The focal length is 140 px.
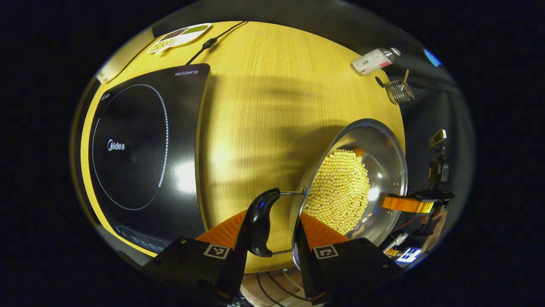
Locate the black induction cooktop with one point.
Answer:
(140,149)

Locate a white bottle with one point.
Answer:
[371,61]

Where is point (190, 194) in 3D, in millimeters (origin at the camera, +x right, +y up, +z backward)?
(-95, -49, -129)

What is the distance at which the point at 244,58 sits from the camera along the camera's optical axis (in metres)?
0.189

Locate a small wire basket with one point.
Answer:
(398, 91)

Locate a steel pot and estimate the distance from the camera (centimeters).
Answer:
[383, 149], 18.5 centimeters

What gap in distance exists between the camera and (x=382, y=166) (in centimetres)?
20.3

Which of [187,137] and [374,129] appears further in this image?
[374,129]

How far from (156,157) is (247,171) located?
0.127 meters

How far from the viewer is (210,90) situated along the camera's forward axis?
0.177 m

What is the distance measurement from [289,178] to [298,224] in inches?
4.05

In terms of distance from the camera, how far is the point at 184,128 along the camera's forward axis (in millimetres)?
127

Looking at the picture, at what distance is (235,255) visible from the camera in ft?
0.208

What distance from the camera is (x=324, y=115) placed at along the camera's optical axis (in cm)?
22.3

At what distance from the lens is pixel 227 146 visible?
0.186 metres

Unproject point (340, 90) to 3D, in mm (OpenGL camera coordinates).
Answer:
(148, 164, -238)

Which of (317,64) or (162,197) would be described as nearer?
(162,197)

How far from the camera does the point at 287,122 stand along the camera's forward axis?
0.207 m

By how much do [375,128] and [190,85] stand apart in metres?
0.269

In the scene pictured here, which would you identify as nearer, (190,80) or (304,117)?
(190,80)

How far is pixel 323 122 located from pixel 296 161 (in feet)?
0.311
